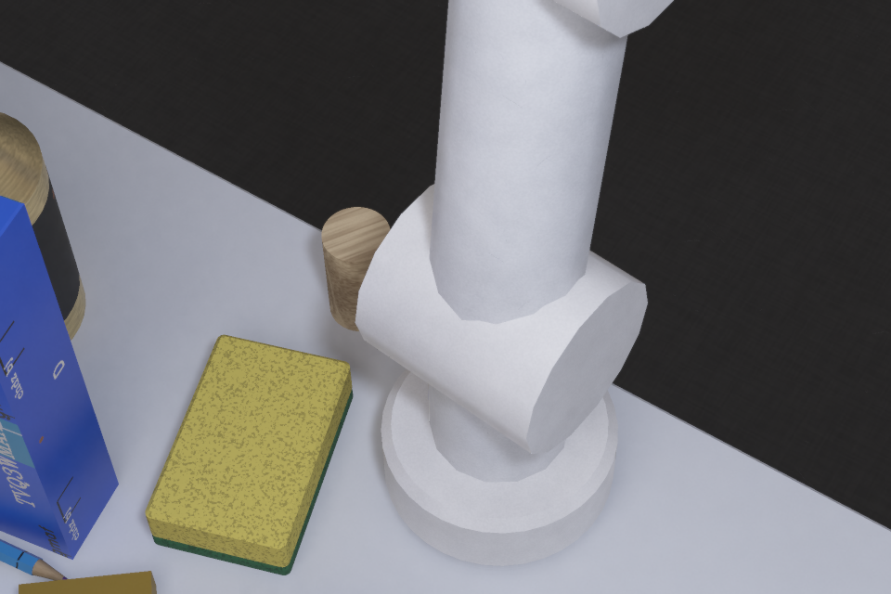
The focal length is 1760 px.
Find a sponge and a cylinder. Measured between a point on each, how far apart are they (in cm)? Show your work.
Sponge: at (251, 455), depth ≈ 68.8 cm
Cylinder: at (350, 257), depth ≈ 71.2 cm
Difference in the image plane ≈ 8.6 cm
Depth difference = 71.2 − 68.8 = 2.4 cm
Total distance = √(difference in the image plane² + depth difference²) = √(8.6² + 2.4²) = 8.9 cm
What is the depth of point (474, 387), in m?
0.597
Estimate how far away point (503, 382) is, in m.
0.587
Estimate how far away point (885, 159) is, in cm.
181.4
